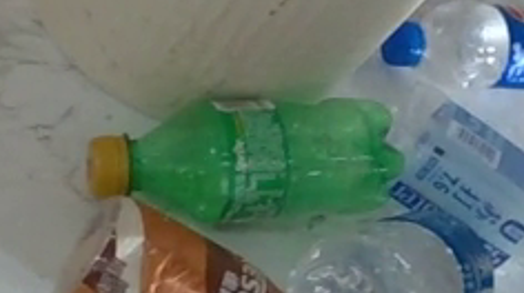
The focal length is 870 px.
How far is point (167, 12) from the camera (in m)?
0.420
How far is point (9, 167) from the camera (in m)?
0.434
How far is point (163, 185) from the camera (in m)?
0.425
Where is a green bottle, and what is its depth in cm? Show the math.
Location: (229, 160)
Endpoints: (89, 164), (402, 158)
Span in pixels = √((402 - 89)² + (164 - 158)²) = 313 px
True span ≈ 16.4 cm
Distance = focal length · true span / span in pixels = 870 · 16.4 / 313 = 45.6 cm
